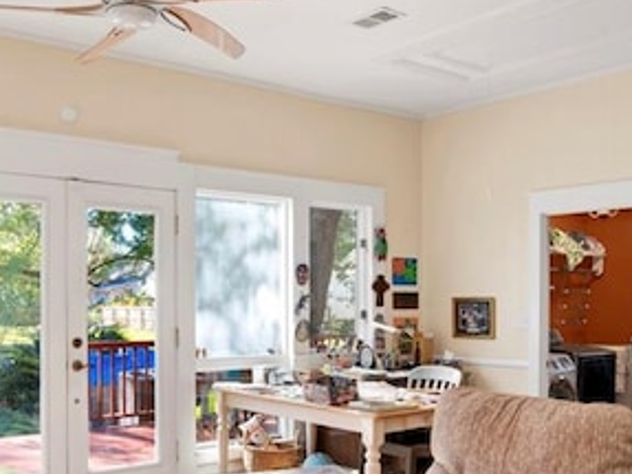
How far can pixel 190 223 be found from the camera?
506 centimetres

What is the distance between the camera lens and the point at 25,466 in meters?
4.22

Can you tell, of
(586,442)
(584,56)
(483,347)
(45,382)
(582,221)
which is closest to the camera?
(586,442)

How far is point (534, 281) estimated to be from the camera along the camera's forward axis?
18.8ft

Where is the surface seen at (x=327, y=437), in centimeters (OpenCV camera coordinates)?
(8, 147, 547)

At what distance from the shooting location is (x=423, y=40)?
4.77 meters

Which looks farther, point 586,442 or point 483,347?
point 483,347

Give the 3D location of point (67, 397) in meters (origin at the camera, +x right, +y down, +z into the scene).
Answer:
(-1.50, 0.97, 4.40)

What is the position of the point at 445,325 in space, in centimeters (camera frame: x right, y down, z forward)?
(105, 74, 635)

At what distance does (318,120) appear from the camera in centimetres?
594

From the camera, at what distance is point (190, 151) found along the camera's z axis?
16.9 ft

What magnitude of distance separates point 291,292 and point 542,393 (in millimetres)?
1989

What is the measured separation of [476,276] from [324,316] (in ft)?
4.07

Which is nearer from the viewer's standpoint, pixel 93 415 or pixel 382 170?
pixel 93 415

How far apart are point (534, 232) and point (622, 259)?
2.82 metres

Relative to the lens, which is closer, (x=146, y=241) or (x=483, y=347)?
(x=146, y=241)

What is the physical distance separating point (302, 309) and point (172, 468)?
1566 mm

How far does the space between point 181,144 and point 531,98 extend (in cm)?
261

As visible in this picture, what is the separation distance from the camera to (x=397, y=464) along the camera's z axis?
5128 millimetres

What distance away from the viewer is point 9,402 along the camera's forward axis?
4210 mm

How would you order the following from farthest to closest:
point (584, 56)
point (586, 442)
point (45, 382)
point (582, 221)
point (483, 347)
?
point (582, 221) > point (483, 347) > point (584, 56) > point (45, 382) > point (586, 442)

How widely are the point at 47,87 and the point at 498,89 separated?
3.22 metres

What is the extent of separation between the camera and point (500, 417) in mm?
2419
